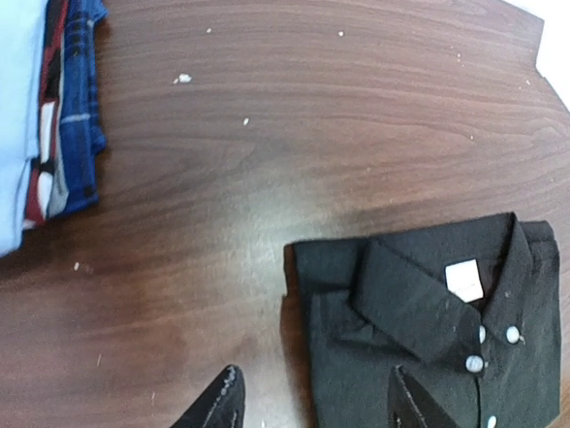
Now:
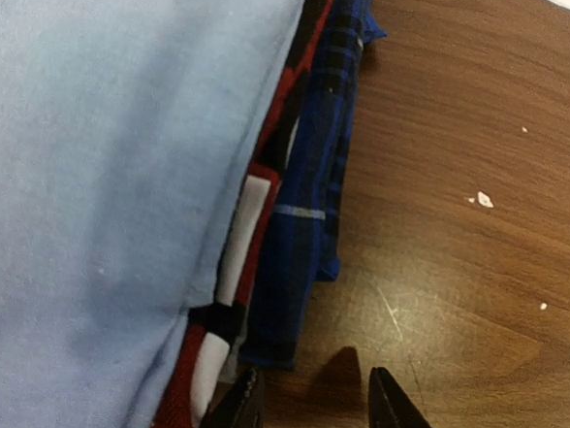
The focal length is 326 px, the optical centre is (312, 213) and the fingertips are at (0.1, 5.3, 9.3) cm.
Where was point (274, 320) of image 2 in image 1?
[77, 175]
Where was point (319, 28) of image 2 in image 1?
[61, 24]
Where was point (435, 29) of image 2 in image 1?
out of view
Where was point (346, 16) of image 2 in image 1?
[78, 12]
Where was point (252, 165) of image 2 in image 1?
[41, 97]
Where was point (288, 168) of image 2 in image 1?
[62, 99]
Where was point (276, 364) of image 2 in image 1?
[87, 201]
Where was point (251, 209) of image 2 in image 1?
[47, 116]
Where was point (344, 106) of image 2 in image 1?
[86, 60]
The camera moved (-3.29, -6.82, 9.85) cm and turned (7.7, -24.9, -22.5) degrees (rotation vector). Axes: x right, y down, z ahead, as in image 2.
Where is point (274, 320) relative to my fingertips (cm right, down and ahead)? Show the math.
Same point in image 1: (77, 175)
Lens distortion: too large to triangulate
Depth ≈ 10.1 cm
Right of the camera = (x - centre x) × depth / focal length = (274 - 312) × 10.1 / 326 = -1.2 cm
Down from the camera = (y - centre y) × depth / focal length = (320 - 213) × 10.1 / 326 = 3.3 cm
From the fingertips = (right, down, depth) - fingertips = (-1.2, 3.3, 10.1) - (0.1, 5.3, 9.3) = (-1.3, -2.0, 0.8) cm
Between the fingers? maybe
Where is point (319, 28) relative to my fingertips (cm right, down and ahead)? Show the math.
Same point in image 1: (61, 24)
Lens distortion: too large to triangulate
Depth ≈ 9.3 cm
Right of the camera ≈ 0.2 cm
Down from the camera ≈ -5.9 cm
From the fingertips = (right, down, depth) - fingertips = (0.2, -5.9, 9.3) - (0.1, 5.3, 9.3) = (0.1, -11.2, 0.0) cm
Between the fingers? no
